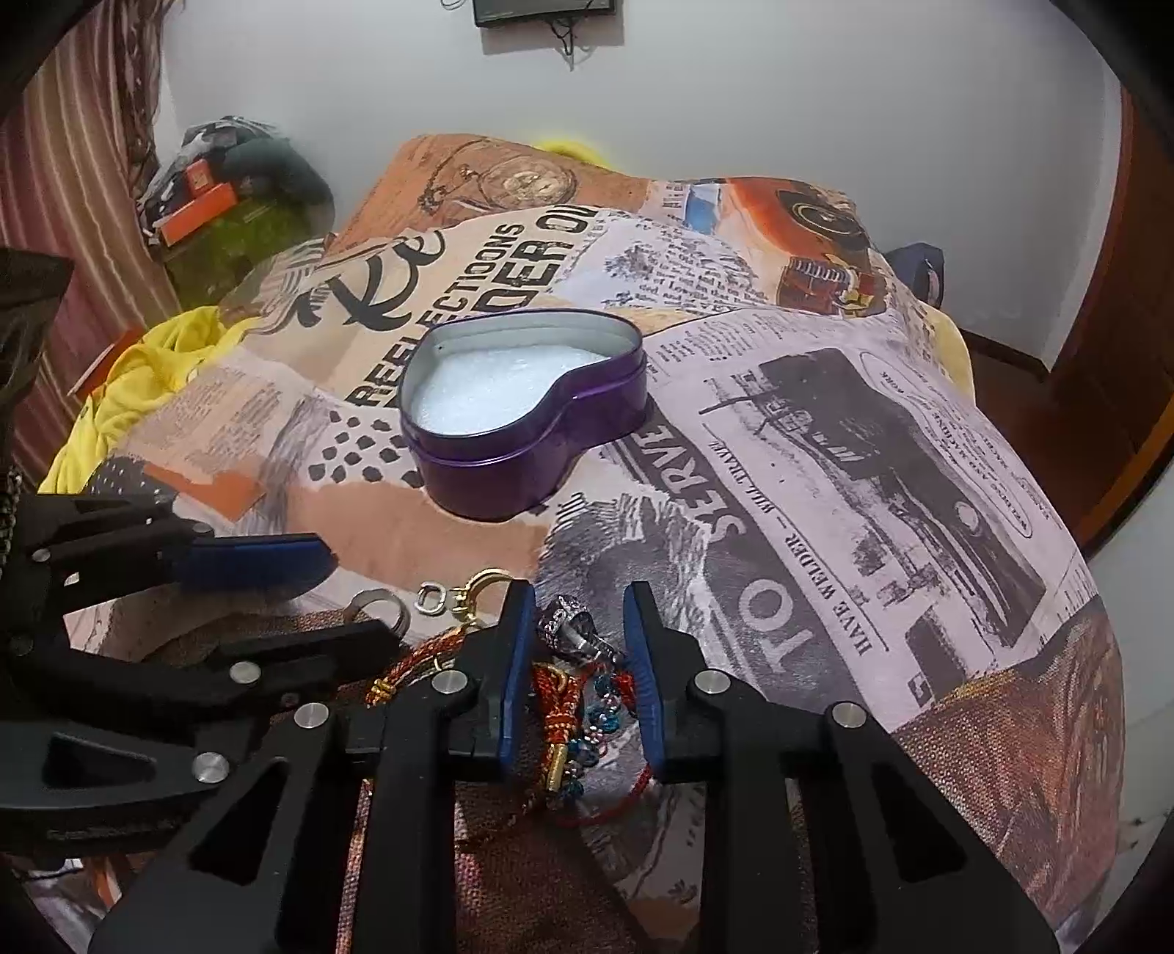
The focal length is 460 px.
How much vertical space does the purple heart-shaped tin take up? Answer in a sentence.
It stands 0.030 meters high.
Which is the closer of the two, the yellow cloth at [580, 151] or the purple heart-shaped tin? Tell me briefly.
The purple heart-shaped tin.
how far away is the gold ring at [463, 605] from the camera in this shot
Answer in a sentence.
The depth is 0.133 meters.
